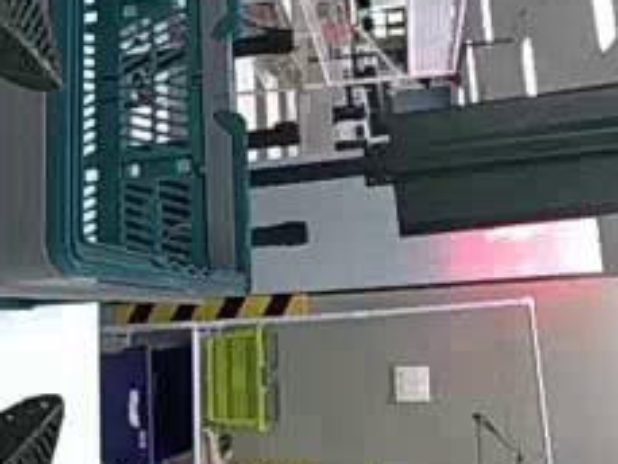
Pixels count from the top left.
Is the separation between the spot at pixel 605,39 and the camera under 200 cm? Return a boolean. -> false
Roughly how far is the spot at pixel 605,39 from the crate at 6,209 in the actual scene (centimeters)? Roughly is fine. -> 459
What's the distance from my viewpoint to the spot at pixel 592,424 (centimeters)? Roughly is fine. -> 199
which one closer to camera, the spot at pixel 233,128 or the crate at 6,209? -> crate at 6,209
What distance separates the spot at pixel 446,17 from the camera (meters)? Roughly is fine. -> 2.07
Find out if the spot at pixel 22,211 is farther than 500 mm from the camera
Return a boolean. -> false
